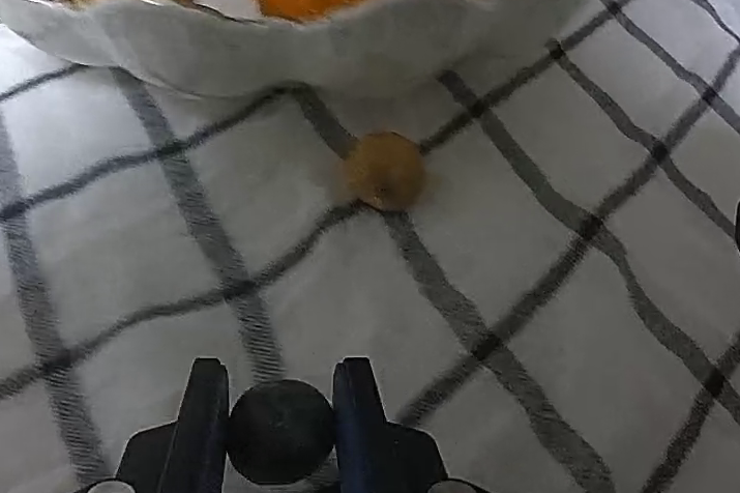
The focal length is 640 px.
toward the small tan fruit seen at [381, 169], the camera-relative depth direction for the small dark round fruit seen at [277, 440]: farther
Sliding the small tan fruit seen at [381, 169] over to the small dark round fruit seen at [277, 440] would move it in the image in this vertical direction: down.
